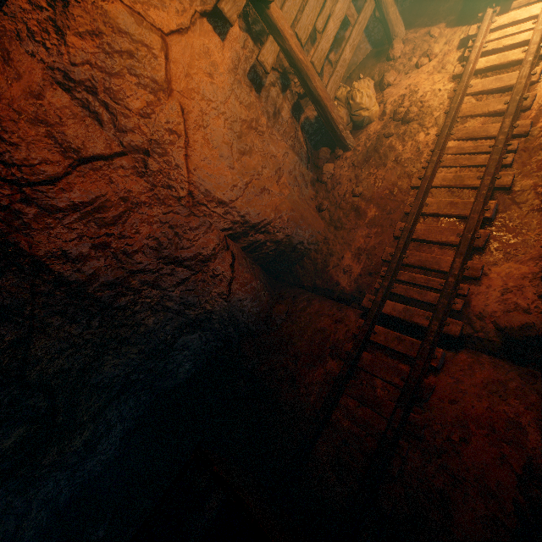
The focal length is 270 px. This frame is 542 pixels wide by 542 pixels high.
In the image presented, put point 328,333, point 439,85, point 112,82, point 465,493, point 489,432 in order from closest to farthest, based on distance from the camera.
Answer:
point 465,493 → point 489,432 → point 112,82 → point 328,333 → point 439,85

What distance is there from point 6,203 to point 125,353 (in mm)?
2311

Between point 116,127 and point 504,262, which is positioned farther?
point 504,262

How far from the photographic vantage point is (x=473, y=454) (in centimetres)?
248

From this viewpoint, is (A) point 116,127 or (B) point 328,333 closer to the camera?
(A) point 116,127

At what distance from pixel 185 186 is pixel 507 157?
4118 mm

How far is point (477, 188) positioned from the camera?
3592 millimetres

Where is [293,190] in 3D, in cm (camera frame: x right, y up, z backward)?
(41, 149, -499)

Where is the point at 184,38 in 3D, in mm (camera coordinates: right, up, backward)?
(-1015, 2719, -3170)

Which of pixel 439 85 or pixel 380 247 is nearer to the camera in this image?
pixel 380 247

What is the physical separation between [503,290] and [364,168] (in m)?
2.91

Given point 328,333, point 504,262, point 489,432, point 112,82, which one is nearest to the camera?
point 489,432

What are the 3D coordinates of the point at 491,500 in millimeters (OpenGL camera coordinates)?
(1854, -1932, -2277)

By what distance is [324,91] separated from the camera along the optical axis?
4.39 m

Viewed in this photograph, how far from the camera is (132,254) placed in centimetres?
343

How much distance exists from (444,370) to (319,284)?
2.14m

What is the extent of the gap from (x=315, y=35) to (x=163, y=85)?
331 cm

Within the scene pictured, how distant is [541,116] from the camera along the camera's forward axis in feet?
11.3

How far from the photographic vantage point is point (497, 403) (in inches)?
105

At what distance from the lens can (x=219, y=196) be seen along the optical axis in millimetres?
3836

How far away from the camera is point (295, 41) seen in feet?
12.4

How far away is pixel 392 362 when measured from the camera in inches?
133

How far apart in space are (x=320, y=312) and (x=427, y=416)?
1906 millimetres
